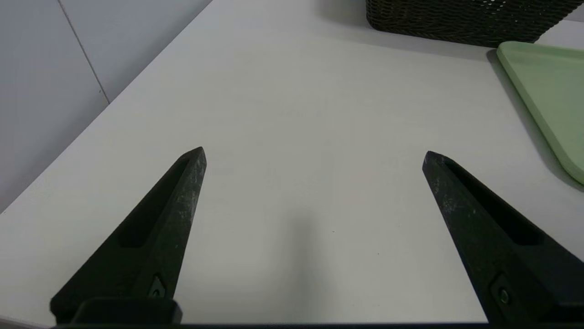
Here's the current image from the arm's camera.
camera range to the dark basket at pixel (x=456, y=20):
0.40 m
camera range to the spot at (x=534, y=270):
0.07 m
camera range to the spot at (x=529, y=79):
0.36 m
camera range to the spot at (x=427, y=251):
0.20 m
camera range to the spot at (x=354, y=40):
0.41 m
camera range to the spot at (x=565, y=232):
0.22 m
